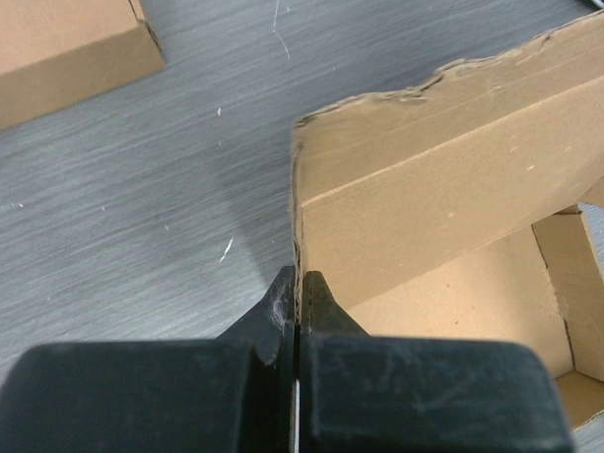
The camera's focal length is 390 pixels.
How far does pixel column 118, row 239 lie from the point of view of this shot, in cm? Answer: 33 cm
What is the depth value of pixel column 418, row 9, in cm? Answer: 36 cm
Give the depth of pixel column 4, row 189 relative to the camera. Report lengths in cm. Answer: 32 cm
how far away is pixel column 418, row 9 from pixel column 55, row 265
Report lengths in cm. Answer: 40 cm
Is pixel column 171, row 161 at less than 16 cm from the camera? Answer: No
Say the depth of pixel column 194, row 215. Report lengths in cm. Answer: 34 cm
